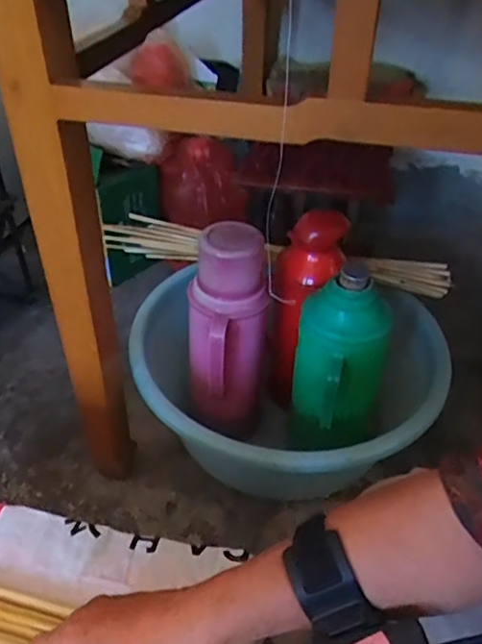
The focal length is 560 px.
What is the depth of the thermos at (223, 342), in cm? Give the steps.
Edges: (227, 221), (227, 434)
True span parallel to the image plane ≈ 32.3 cm
Span in pixels = 434 − 221 = 213 px
Distance = focal length × true span / span in pixels = 560 × 32.3 / 213 = 84.9 cm
